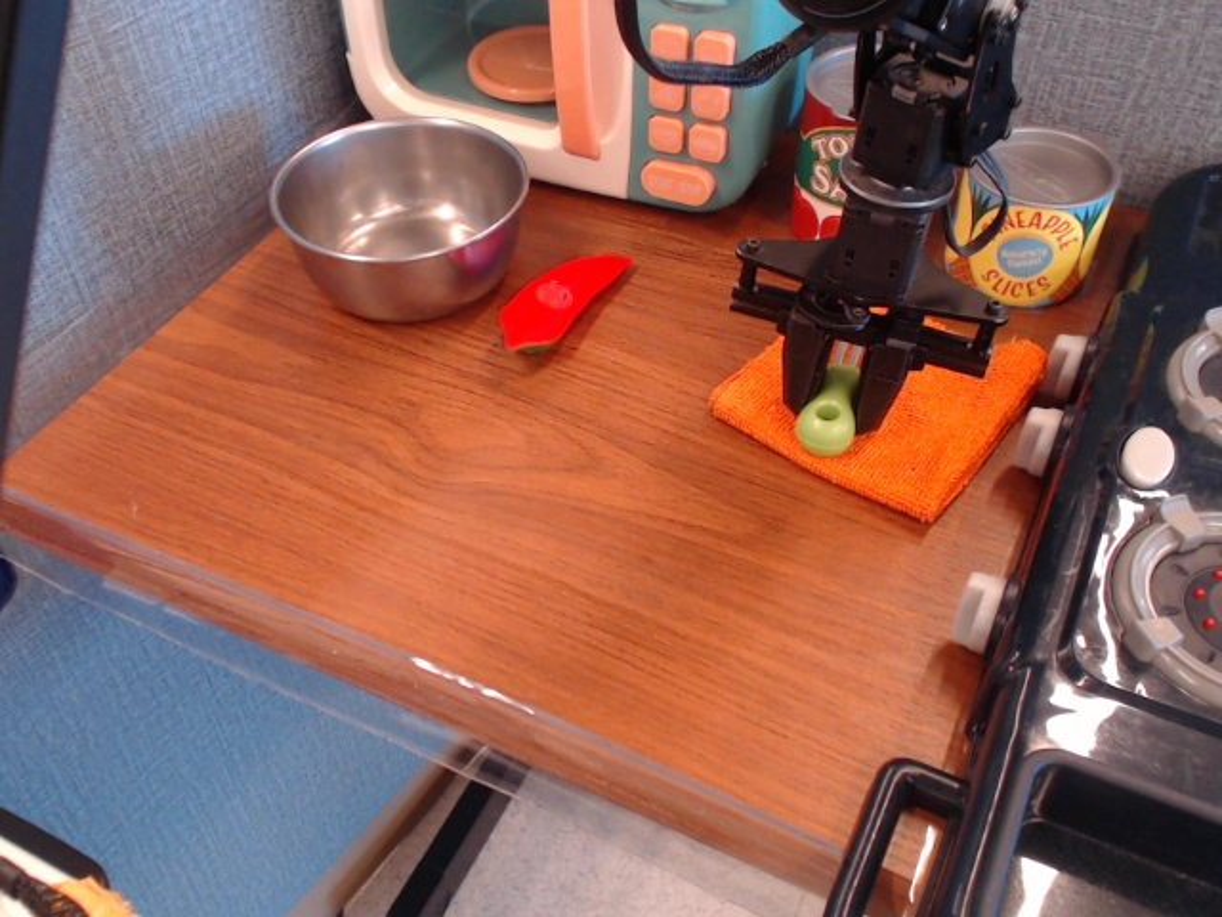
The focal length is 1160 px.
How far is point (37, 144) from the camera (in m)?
0.147
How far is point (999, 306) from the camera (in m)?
0.429
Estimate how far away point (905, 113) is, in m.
0.380
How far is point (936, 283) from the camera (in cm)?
43.7
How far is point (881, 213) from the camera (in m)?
0.407
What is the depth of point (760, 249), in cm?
44.7
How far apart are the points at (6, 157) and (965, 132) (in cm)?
30.7
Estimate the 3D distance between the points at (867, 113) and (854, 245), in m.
0.049
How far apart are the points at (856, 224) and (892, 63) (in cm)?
5.5
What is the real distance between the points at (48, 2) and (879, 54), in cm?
31.3
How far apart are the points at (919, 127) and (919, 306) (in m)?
0.072
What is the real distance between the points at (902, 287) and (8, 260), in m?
0.331
